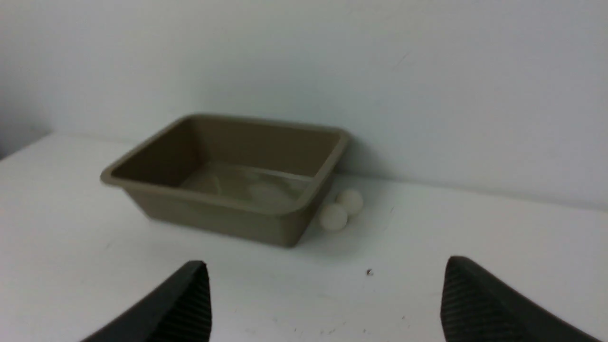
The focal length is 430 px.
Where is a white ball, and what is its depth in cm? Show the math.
Pixel: (349, 198)
Endpoints: (342, 191), (360, 210)
Size in the image = sqrt((360 - 342)**2 + (210 - 191)**2) = 26 px
True size ~ 3.8 cm
Depth = focal length * true size / size in the image = 430 * 3.8 / 26 = 62.8 cm
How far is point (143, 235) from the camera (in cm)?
63.3
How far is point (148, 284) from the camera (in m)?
0.545
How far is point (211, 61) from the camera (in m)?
0.691
